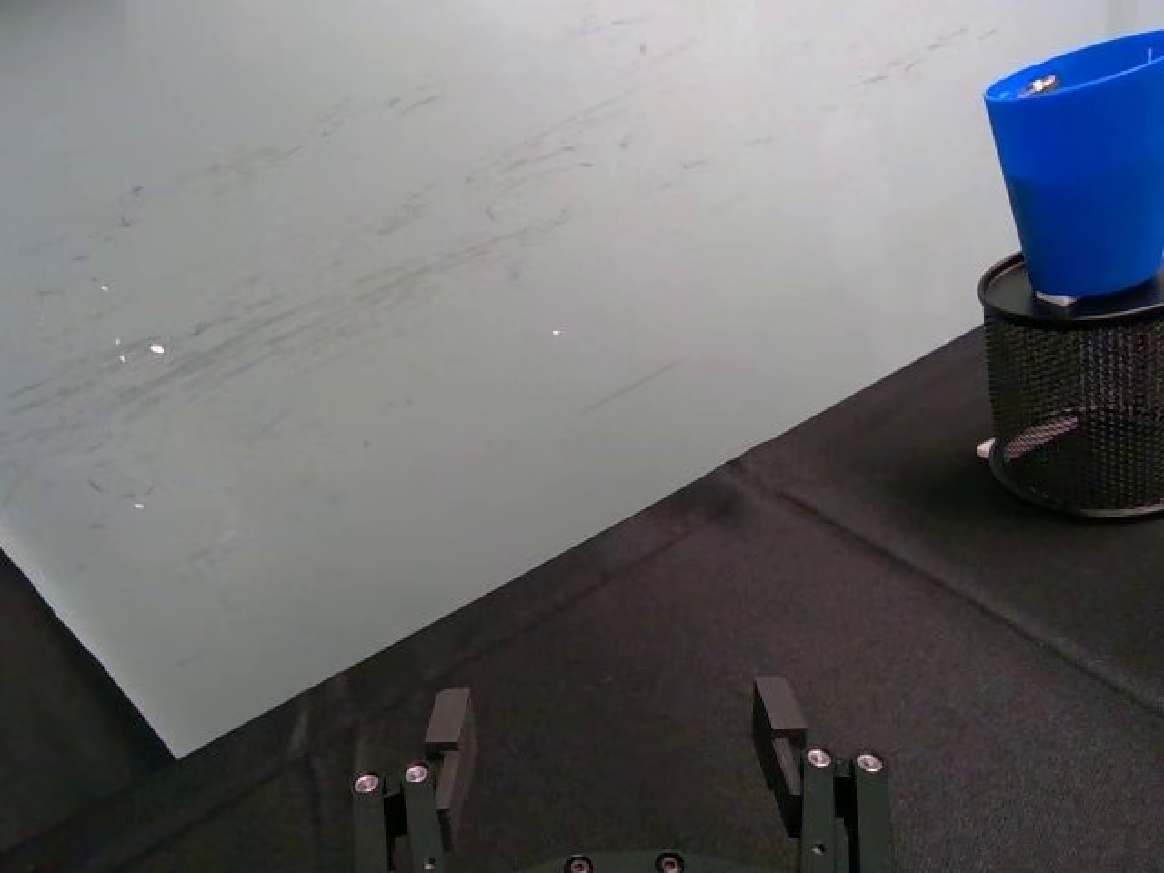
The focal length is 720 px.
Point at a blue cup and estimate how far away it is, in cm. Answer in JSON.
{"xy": [1077, 119], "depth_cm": 24.2}
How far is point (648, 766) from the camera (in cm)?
28.6
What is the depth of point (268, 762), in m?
0.37
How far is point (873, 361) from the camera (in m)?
0.86
